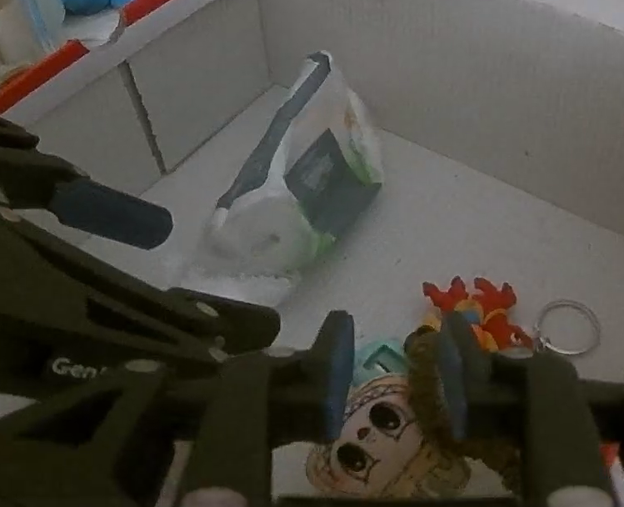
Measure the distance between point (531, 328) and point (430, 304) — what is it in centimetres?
4.7

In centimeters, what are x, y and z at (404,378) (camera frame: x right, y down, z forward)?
(3.2, 4.5, 21.8)

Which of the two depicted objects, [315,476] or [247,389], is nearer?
[247,389]

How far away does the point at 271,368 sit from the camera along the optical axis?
3.73 inches

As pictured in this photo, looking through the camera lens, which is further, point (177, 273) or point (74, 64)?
point (177, 273)

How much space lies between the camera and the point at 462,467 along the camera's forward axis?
21.4cm

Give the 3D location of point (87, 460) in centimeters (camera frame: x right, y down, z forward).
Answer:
(-2.7, 2.5, 6.7)

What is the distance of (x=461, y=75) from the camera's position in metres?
0.283

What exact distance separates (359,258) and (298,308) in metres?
0.039

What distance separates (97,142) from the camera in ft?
0.990

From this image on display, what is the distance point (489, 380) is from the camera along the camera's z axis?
9.6 cm

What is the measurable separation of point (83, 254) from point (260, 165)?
0.409 ft

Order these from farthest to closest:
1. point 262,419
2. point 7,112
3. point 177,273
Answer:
point 177,273 > point 7,112 > point 262,419

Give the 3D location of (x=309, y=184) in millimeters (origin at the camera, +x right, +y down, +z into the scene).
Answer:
(-1, -31, 284)

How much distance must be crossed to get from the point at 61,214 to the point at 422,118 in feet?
0.645

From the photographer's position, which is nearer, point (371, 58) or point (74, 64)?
point (74, 64)

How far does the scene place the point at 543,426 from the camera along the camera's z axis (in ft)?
0.237

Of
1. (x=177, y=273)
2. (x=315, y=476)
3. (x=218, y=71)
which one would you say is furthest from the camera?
(x=218, y=71)

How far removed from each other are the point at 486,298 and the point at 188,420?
0.196 meters

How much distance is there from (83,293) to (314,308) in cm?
16.1

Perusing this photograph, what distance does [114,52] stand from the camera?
0.924 feet

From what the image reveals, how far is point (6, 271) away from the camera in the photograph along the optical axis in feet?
0.398

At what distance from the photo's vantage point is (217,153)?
358 millimetres
